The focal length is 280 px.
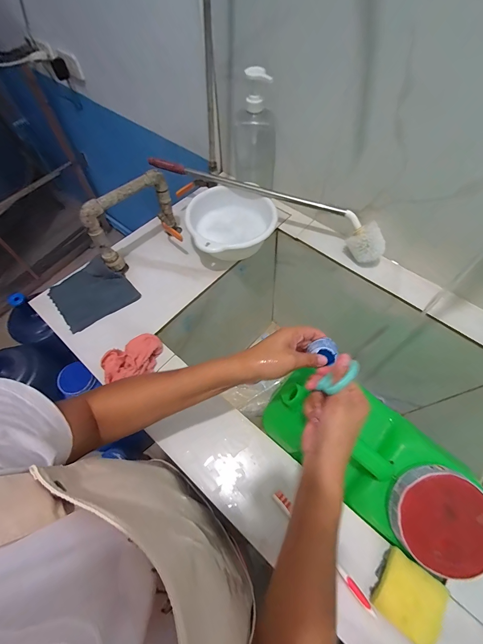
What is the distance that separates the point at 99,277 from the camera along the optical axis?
61.6cm

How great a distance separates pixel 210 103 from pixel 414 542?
30.95 inches

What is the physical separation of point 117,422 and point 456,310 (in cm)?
65.4

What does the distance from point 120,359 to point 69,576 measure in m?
0.369

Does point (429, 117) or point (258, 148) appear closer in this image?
point (429, 117)

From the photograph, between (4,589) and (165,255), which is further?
(165,255)

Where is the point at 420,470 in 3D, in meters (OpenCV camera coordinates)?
(0.242, 0.201, 0.376)

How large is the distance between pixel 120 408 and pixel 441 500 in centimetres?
41.5

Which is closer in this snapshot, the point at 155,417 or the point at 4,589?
the point at 4,589

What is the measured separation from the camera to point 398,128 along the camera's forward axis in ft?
1.650

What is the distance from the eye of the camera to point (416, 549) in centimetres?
35.1

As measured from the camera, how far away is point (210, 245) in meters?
0.573

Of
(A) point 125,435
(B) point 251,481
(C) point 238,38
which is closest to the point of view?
(A) point 125,435

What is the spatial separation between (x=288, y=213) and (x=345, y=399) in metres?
0.555

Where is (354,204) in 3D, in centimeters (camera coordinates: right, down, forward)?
(25.2, -26.2, 62.0)

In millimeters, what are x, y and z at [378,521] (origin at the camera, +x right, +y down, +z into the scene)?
(193, 281, 393)

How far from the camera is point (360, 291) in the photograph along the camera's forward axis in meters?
0.672

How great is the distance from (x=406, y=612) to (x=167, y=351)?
50.3 centimetres

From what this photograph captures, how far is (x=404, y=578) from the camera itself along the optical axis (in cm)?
36.1

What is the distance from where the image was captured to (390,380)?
0.800 m

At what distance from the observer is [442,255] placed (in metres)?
0.567

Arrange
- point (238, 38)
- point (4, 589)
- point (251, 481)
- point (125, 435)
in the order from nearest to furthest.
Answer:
point (4, 589)
point (125, 435)
point (251, 481)
point (238, 38)

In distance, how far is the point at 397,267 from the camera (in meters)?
0.627
